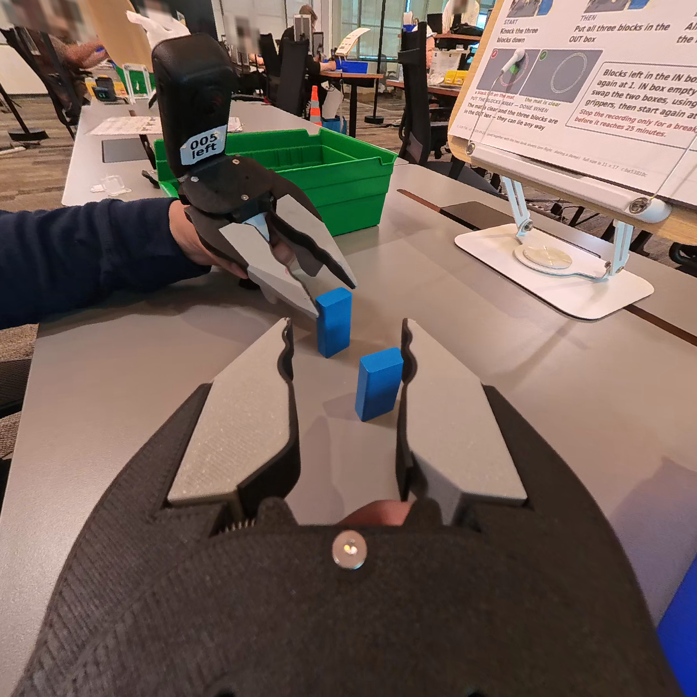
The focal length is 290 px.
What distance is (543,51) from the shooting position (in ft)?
0.964

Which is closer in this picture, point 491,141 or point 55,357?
point 55,357

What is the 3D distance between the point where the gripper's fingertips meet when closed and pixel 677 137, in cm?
30.2

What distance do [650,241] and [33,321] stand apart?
3.310 metres

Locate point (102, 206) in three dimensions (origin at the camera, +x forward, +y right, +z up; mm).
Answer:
(283, -237, 137)

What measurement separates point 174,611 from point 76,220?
1.202 ft

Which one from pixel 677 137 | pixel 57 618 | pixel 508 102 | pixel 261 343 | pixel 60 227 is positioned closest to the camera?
pixel 57 618

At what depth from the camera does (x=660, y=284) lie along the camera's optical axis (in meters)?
0.394

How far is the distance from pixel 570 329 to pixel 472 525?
0.343m

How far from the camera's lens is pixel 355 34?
371.7 cm

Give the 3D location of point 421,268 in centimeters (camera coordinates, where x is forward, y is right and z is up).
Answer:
(39.9, 10.0, 10.9)

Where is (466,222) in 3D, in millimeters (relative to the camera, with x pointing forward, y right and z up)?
(519, 210, 224)

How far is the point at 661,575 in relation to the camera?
0.167 m

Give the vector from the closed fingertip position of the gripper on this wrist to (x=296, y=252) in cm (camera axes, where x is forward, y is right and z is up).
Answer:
(12.5, -4.9, 7.7)

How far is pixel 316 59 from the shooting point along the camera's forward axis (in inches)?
151.11

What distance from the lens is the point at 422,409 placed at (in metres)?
0.083

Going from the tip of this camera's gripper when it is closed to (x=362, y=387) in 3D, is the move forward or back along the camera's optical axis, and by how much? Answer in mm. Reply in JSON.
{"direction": "forward", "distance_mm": 51}

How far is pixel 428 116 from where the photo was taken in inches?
49.65

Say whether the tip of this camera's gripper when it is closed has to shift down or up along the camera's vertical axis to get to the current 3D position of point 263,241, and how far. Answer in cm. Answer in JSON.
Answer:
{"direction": "up", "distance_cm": 7.1}

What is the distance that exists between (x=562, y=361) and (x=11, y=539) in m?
0.428

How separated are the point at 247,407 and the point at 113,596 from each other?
0.044m

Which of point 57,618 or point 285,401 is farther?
point 285,401

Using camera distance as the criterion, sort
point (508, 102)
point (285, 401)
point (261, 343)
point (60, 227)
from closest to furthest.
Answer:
point (285, 401)
point (261, 343)
point (60, 227)
point (508, 102)

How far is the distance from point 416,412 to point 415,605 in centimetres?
4.5

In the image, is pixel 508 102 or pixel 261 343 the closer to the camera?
pixel 261 343

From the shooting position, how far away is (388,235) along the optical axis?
465 mm

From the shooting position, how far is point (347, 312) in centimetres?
25.4
